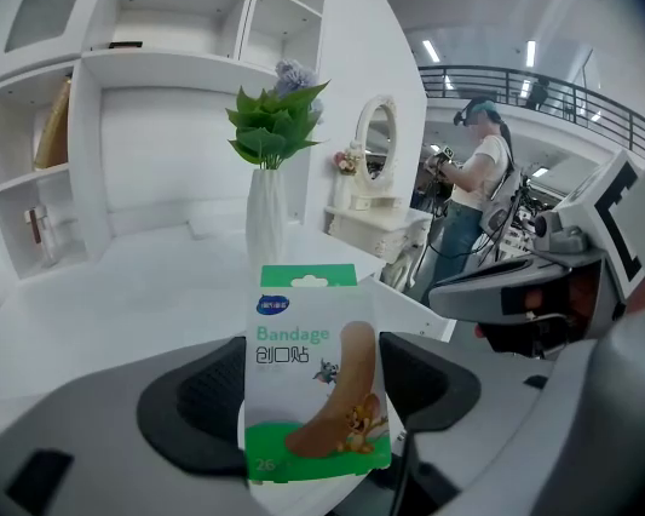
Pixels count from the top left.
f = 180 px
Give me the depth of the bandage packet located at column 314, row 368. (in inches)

~3.1 inches

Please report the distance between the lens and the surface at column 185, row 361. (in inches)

~2.1 inches

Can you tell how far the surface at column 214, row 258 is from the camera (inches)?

~15.6 inches

